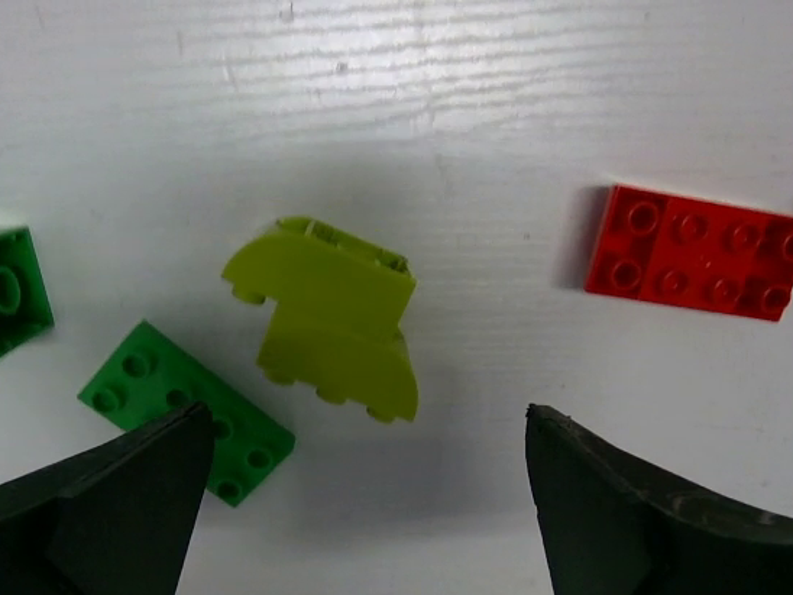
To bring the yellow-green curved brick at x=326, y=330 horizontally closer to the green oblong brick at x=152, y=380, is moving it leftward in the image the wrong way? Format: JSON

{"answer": "no"}

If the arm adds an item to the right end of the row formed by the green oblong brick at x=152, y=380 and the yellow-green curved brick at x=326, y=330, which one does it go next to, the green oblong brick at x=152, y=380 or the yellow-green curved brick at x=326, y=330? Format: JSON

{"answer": "the yellow-green curved brick"}

